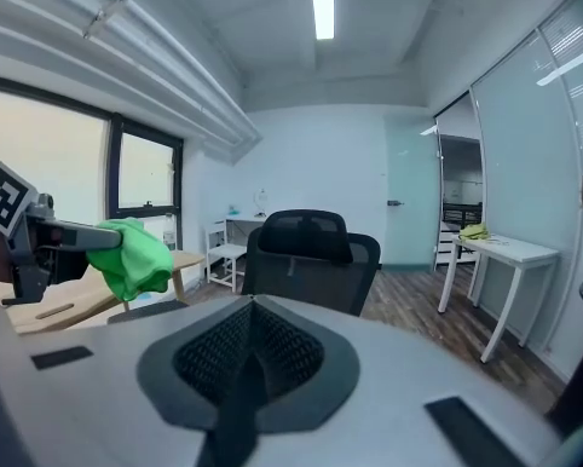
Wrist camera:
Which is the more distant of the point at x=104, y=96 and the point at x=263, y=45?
Measured from the camera, the farther of the point at x=104, y=96 and the point at x=263, y=45 is the point at x=263, y=45.

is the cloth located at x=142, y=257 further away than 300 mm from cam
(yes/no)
No

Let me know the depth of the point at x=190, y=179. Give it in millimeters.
The depth of the point at x=190, y=179 is 1996 mm.

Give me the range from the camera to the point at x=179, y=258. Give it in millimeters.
The estimated depth of the point at x=179, y=258 from the camera is 809 mm.

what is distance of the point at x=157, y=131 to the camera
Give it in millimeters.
Relative to the camera, the point at x=157, y=131 sits at a depth of 1468 mm.

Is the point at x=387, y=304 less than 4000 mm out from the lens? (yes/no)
Yes

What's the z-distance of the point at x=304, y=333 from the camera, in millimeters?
The point at x=304, y=333 sits 78 mm from the camera.

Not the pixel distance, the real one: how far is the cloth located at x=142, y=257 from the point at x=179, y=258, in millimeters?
The estimated distance from the point at x=179, y=258 to the cloth located at x=142, y=257 is 731 mm.

